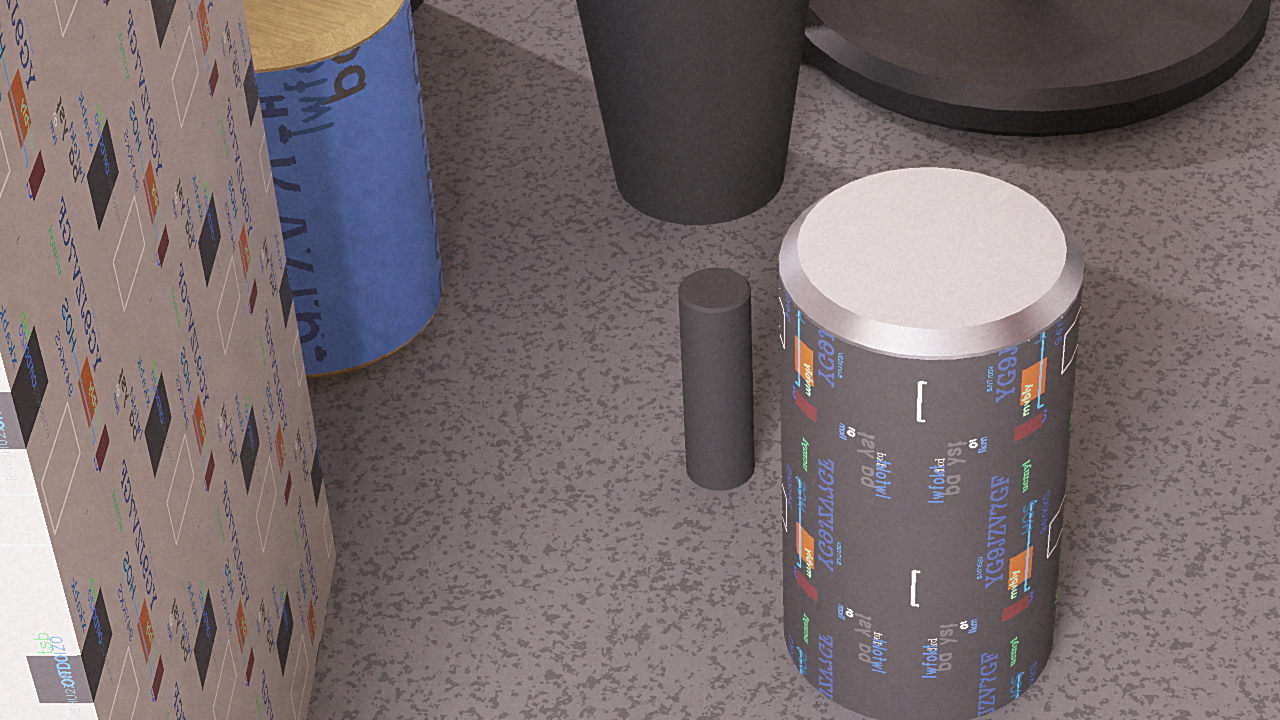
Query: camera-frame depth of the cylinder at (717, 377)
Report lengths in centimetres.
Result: 64.6
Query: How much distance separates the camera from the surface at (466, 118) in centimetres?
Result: 81.3
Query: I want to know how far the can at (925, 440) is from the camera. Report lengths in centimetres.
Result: 54.2
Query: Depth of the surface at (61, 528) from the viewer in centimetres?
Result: 41.0
